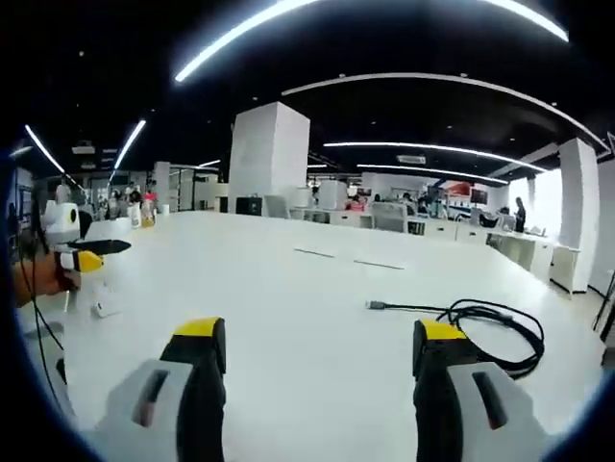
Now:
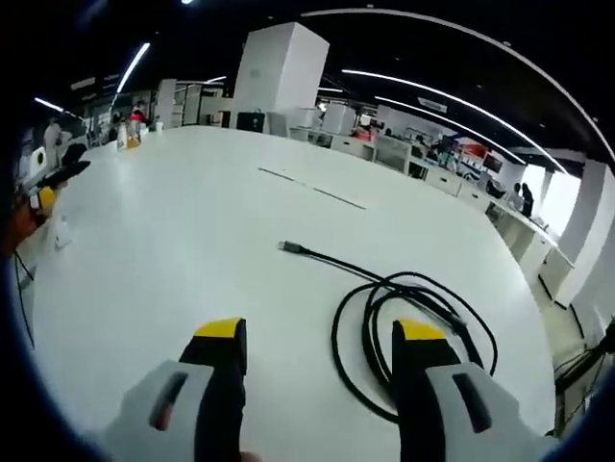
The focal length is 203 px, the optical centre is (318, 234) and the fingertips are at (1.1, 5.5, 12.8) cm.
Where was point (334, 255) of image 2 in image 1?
[408, 304]
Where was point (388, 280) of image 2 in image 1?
[451, 309]
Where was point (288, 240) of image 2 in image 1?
[372, 300]
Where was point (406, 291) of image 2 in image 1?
[466, 311]
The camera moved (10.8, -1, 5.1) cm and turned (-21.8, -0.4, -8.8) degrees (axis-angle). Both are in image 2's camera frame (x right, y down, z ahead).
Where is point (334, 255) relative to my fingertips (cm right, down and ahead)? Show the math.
Same point in image 1: (408, 304)
Lens distortion: too large to triangulate
Estimated depth ≈ 24.7 cm
Right of the camera = (x - centre x) * depth / focal length = (334 - 318) * 24.7 / 203 = 1.9 cm
Down from the camera = (y - centre y) * depth / focal length = (255 - 234) * 24.7 / 203 = 2.6 cm
From the fingertips = (right, down, depth) - fingertips = (1.9, 2.6, 24.7) - (1.1, 5.5, 12.8) = (0.8, -2.9, 11.9) cm
Between the fingers? no
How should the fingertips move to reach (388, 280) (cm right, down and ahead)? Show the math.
Same point in image 1: (451, 309)
Lens distortion: too large to triangulate
Estimated depth ≈ 21.5 cm
Right of the camera ≈ 7.9 cm
Down from the camera ≈ 5.2 cm
From the fingertips = (right, down, depth) - fingertips = (7.9, 5.2, 21.5) - (1.1, 5.5, 12.8) = (6.8, -0.3, 8.7) cm
Between the fingers? no
